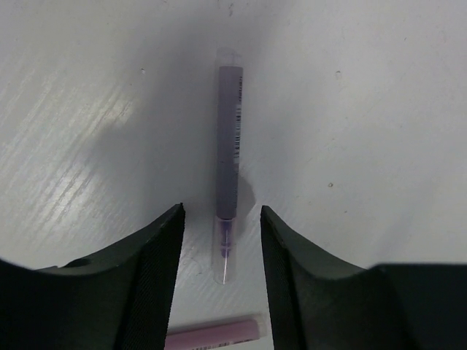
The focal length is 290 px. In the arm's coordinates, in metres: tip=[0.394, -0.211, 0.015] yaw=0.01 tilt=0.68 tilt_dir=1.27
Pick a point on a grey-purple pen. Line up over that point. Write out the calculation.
Grey-purple pen: pixel (227, 146)
Going straight down, the gripper lands at: (219, 207)
Offset right in the picture ≈ 0.003 m
Offset up in the picture ≈ 0.033 m
Picture right, in the arm's axes = (cos(yaw), sin(yaw)) = (cos(0.01), sin(0.01)) = (1.000, 0.010)
Picture up, in the arm's axes = (-sin(yaw), cos(yaw)) = (-0.010, 1.000)
Move = offset right · picture right + offset up · picture up = 0.003 · (1.000, 0.010) + 0.033 · (-0.010, 1.000) = (0.003, 0.033) m
Goal = tip + move = (0.394, -0.211) + (0.003, 0.033) = (0.397, -0.178) m
Distance to move = √(0.003² + 0.033²) = 0.033 m
Lined up to begin with (within 0.02 m)? 0.033 ≥ 0.02, so no
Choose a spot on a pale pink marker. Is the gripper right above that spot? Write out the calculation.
Pale pink marker: pixel (215, 333)
Going straight down, the gripper lands at: (219, 207)
Offset right in the picture ≈ -0.003 m
Offset up in the picture ≈ -0.083 m
Picture right, in the arm's axes = (cos(yaw), sin(yaw)) = (cos(0.01), sin(0.01)) = (1.000, 0.010)
Picture up, in the arm's axes = (-sin(yaw), cos(yaw)) = (-0.010, 1.000)
Move = offset right · picture right + offset up · picture up = -0.003 · (1.000, 0.010) + (-0.083) · (-0.010, 1.000) = (-0.002, -0.083) m
Goal = tip + move = (0.394, -0.211) + (-0.002, -0.083) = (0.392, -0.294) m
Distance to move = √((-0.002)² + (-0.083)²) = 0.083 m
Lined up (within 0.02 m)? 0.083 ≥ 0.02, so no
